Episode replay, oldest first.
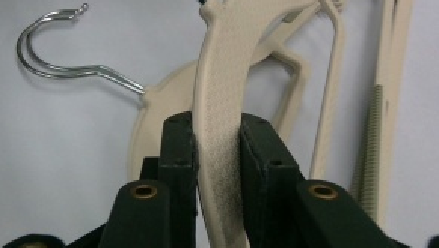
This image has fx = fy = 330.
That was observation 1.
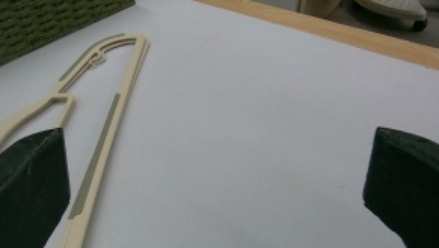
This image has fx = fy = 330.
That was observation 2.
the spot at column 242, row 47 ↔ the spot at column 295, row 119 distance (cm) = 14.6
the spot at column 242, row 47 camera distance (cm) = 42.9
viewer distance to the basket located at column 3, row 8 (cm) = 36.9
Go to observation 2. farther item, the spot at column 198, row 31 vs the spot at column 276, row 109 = spot at column 198, row 31
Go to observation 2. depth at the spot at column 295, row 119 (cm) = 32.7
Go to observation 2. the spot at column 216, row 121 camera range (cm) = 32.5
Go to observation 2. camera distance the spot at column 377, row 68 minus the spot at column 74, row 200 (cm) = 14.0
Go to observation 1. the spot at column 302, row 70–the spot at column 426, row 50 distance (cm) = 11.6
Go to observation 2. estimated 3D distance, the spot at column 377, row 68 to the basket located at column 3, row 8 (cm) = 44.8
